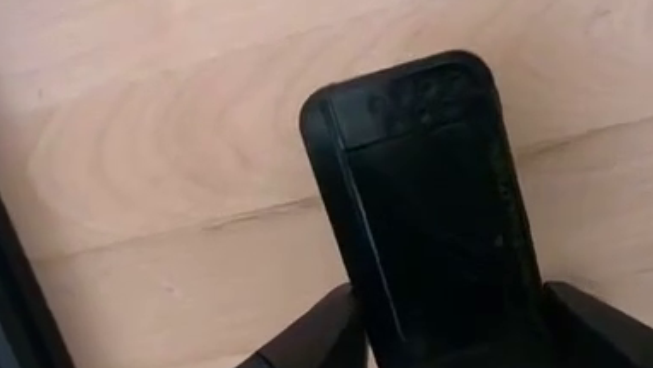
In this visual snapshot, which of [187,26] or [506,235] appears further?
[187,26]

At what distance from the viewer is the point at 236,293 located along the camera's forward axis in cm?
18.4

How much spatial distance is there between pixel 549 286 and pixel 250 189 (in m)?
0.100

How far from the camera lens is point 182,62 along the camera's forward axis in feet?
0.557

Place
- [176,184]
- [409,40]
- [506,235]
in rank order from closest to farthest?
[506,235], [409,40], [176,184]

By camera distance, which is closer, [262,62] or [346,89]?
[346,89]

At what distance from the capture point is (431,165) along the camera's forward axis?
9.1 cm

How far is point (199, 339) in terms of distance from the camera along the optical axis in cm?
19.0

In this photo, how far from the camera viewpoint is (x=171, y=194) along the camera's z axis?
0.180 meters

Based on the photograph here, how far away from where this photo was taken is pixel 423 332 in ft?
0.315

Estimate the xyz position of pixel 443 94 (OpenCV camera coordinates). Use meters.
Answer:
(0.019, -0.014, 0.089)

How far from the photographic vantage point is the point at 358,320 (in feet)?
0.297

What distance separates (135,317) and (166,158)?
5.7 cm

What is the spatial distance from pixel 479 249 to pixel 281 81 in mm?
92

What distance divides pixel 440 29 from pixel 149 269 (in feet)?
0.389

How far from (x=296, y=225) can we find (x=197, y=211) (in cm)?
3.2

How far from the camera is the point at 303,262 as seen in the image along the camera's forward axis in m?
0.177

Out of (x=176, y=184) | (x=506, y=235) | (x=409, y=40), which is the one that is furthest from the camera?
(x=176, y=184)

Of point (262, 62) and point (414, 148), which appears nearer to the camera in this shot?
point (414, 148)

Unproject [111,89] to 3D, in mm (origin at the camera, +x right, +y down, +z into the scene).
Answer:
(-63, -28, 176)

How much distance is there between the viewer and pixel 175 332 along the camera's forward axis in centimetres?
19.2

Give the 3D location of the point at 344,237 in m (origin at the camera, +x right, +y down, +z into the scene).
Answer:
(0.003, 0.009, 0.096)

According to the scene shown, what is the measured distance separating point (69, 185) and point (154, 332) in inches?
2.17
